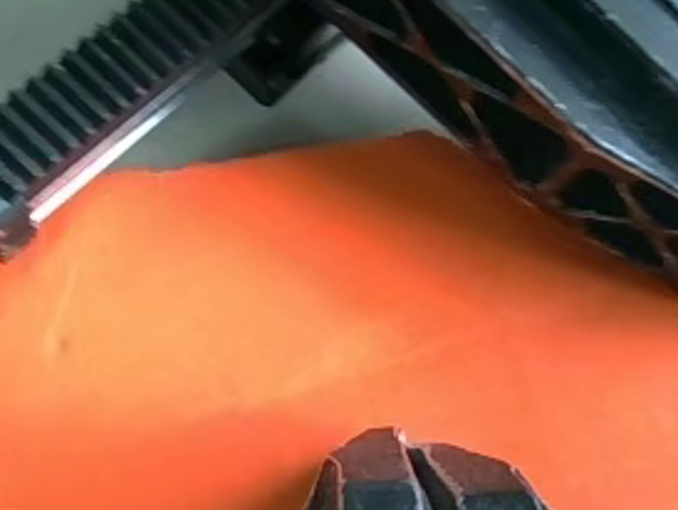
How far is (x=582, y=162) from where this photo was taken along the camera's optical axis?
0.358ft

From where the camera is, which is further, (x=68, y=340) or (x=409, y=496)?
(x=68, y=340)

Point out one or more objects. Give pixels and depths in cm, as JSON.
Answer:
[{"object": "paper airplane", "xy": [174, 432], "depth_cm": 10.7}]

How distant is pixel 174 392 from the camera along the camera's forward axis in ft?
0.362

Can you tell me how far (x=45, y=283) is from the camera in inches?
4.61

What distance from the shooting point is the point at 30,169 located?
0.103 metres

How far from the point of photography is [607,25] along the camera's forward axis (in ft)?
0.347

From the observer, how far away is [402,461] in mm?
84

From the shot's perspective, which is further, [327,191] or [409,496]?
[327,191]

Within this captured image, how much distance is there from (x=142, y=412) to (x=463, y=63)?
0.053 meters

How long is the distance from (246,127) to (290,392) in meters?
0.047

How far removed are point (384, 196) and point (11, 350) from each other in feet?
0.167

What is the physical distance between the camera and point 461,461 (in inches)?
3.38

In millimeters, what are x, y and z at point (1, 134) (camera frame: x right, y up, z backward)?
(-36, 12, -104)

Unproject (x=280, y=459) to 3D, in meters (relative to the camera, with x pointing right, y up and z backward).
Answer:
(-0.006, -0.022, -0.102)

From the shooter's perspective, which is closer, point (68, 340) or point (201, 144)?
point (68, 340)

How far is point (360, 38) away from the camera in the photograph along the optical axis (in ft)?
0.397

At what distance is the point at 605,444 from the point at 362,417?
29mm
